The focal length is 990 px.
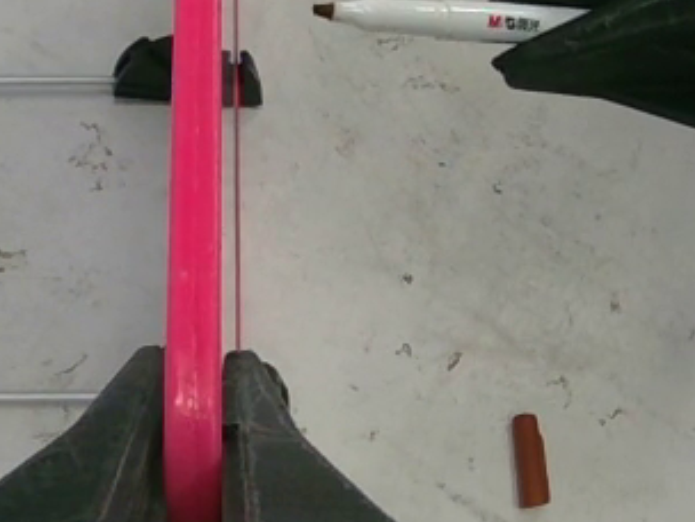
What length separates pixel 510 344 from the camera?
47.7 centimetres

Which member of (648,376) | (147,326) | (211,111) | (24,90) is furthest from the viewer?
(648,376)

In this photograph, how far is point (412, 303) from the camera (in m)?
0.471

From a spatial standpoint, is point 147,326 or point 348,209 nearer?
point 147,326

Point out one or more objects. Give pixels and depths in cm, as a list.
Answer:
- whiteboard (197, 40): 11.3 cm

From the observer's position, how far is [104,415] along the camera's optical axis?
4.32 inches

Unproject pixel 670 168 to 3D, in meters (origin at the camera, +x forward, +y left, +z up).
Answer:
(0.559, -0.173, 0.050)

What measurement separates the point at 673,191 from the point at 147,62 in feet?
0.944

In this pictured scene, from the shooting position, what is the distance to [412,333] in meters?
0.463

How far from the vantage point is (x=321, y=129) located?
0.501 meters

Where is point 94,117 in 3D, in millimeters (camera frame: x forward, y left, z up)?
(464, 122, 68)

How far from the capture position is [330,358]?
1.460ft

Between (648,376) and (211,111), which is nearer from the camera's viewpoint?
(211,111)

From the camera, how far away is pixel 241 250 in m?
0.456

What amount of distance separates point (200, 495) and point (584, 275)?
425 mm

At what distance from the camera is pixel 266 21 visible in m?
0.522

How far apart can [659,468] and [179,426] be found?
407 millimetres

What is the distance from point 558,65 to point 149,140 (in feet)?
0.870
